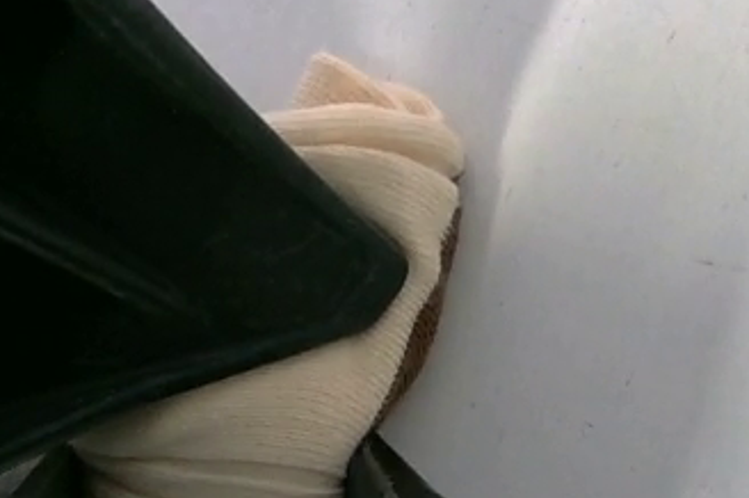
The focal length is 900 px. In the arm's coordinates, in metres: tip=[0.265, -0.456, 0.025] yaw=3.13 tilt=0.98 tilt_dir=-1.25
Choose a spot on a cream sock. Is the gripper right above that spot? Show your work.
Cream sock: at (222, 490)
Going straight down, the gripper lands at: (216, 441)
Gap right in the image ≈ 0.013 m
Gap up in the image ≈ -0.004 m
Image right, in the arm's axes = (cos(yaw), sin(yaw)) = (cos(3.13), sin(3.13)) = (-1.000, 0.012)
Image up, in the arm's axes = (-sin(yaw), cos(yaw)) = (-0.012, -1.000)
Move = gap right × image right + gap up × image up = 0.013 × (-1.000, 0.012) + (-0.004) × (-0.012, -1.000) = (-0.013, 0.004) m
Goal = tip + move = (0.265, -0.456) + (-0.013, 0.004) = (0.252, -0.452) m
Distance to move = √((-0.013)² + 0.004²) = 0.014 m
Lined up (within 0.02 m)? 0.014 < 0.02, so yes
